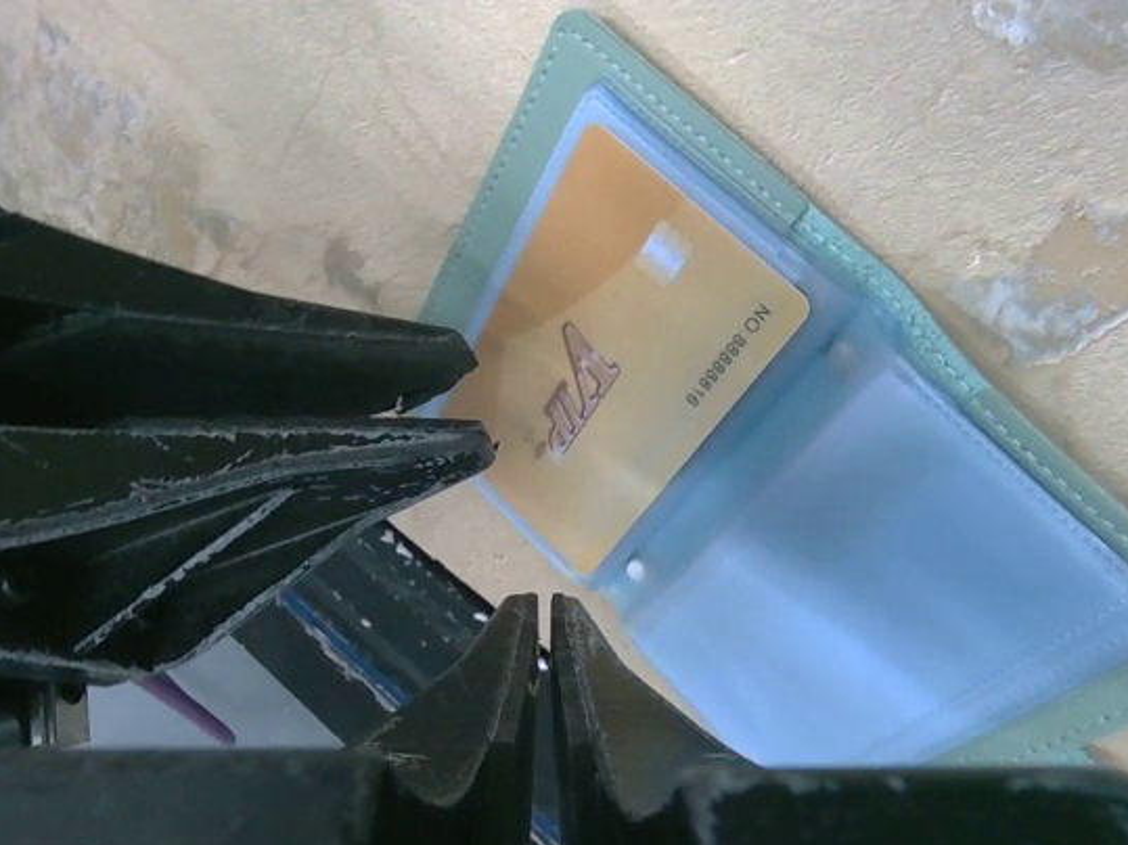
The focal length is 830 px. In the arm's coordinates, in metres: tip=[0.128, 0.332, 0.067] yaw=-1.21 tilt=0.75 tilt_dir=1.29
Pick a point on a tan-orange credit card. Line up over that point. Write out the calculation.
Tan-orange credit card: pixel (637, 318)
Spot straight below the gripper: (663, 525)
Offset right in the picture: about -0.006 m
Offset up in the picture: about 0.045 m
Picture right, in the arm's axes = (cos(yaw), sin(yaw)) = (cos(-1.21), sin(-1.21)) = (0.353, -0.936)
Picture up, in the arm's axes = (-sin(yaw), cos(yaw)) = (0.936, 0.353)
Move = offset right * picture right + offset up * picture up = -0.006 * (0.353, -0.936) + 0.045 * (0.936, 0.353) = (0.040, 0.022) m
Target = tip + move = (0.128, 0.332) + (0.040, 0.022) = (0.168, 0.354) m
Distance to move = sqrt(0.040^2 + 0.022^2) = 0.046 m
Lined up to begin with (within 0.02 m)? 0.046 >= 0.02, so no
